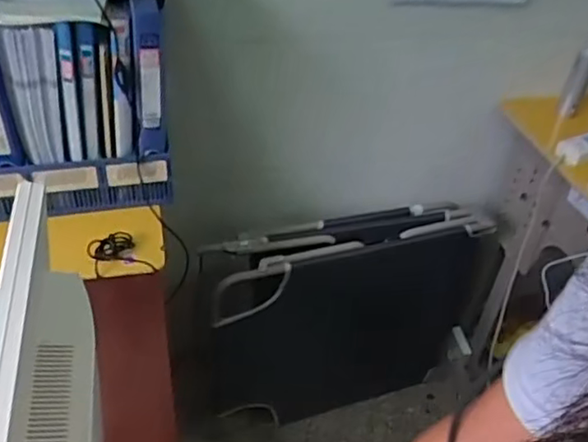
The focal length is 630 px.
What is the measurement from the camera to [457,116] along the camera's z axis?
5.399 ft

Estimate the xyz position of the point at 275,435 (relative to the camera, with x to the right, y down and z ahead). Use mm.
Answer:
(-46, 544, 1591)

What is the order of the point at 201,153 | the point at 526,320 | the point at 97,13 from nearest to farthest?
the point at 97,13
the point at 201,153
the point at 526,320

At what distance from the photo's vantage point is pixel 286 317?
1.633 m

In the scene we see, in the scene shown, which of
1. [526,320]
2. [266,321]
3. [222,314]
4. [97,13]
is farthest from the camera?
[526,320]

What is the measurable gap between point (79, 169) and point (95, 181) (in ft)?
0.106

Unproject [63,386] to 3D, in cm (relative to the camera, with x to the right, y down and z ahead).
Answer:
(-14.9, 10.7, 40.6)

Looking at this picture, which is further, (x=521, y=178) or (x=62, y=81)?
(x=521, y=178)

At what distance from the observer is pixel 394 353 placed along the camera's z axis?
70.17 inches

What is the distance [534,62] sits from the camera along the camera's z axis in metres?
1.504

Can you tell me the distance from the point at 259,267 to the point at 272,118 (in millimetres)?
373

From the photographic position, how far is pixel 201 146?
56.57 inches

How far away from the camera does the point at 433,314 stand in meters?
1.758

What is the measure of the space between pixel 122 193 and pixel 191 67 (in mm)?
344

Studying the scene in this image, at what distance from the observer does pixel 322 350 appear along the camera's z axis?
1721 mm

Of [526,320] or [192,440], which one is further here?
[526,320]

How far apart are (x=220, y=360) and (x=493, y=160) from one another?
0.944 m

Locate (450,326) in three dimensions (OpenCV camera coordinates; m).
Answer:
(0.446, 0.300, 1.784)

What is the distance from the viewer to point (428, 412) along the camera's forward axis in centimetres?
172.4

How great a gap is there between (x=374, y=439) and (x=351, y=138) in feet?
2.584

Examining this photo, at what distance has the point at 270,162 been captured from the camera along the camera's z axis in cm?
153.0

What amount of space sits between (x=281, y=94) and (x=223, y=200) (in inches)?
11.47

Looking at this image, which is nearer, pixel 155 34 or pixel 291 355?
pixel 155 34
